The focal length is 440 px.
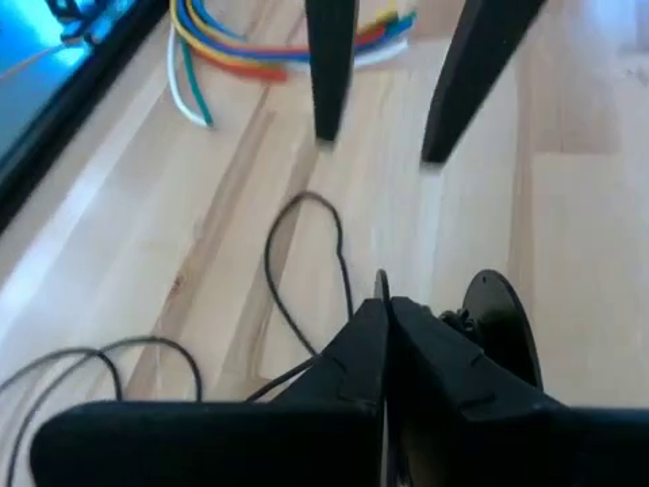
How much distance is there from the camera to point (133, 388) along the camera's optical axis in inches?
7.86

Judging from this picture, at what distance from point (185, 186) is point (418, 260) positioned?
152mm

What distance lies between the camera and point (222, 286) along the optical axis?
0.22 metres

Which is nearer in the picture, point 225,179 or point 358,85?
point 225,179

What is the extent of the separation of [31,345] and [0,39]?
321.1 cm

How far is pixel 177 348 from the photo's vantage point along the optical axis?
0.678 ft

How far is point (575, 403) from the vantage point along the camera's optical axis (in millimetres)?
157

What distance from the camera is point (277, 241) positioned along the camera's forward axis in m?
0.23

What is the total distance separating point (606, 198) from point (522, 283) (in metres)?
0.06

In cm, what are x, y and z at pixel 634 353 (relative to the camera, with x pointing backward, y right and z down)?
(-16.2, 11.9, 4.2)

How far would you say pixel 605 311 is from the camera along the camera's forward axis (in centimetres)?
17.4

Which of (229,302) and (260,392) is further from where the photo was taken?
(229,302)

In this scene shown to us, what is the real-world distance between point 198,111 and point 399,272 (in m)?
0.20

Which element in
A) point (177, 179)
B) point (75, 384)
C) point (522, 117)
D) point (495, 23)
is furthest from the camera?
point (177, 179)

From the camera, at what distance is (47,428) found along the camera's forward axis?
0.117ft

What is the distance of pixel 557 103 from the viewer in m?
0.24

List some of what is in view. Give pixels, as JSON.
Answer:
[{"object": "small black round puck", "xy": [491, 310]}, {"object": "thin cord", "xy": [386, 288]}]

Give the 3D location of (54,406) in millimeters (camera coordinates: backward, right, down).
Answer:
(-202, -124, 75)
